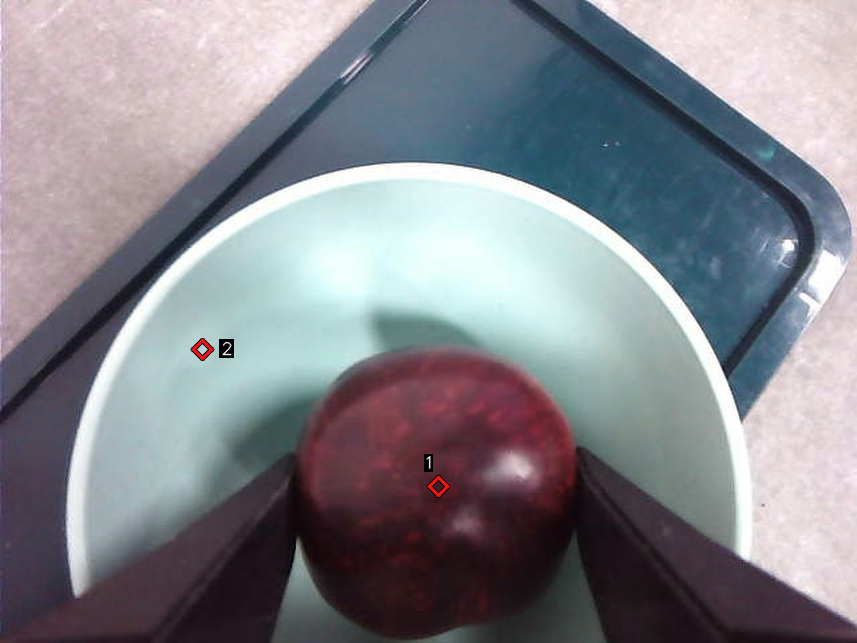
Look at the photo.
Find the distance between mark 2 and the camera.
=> 12.8 cm
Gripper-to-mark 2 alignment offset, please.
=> 5.1 cm to the left, then 2.1 cm up
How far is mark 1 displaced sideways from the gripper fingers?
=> 0.1 cm to the left
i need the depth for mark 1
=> 10.1 cm
